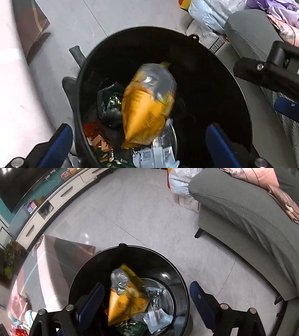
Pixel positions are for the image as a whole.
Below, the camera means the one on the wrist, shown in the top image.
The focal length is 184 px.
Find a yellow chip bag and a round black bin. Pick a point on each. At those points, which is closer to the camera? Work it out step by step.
Yellow chip bag: at (146, 114), depth ≈ 22.3 cm
Round black bin: at (224, 75), depth ≈ 24.9 cm
Comparison: 22.3 < 24.9
Answer: yellow chip bag
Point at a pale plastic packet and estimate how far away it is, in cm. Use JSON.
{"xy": [156, 157], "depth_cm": 27.8}
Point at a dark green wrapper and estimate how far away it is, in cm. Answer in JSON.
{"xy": [111, 105], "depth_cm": 28.2}
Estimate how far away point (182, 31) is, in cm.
99.6
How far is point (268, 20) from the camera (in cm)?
54.6
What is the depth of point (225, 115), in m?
0.25
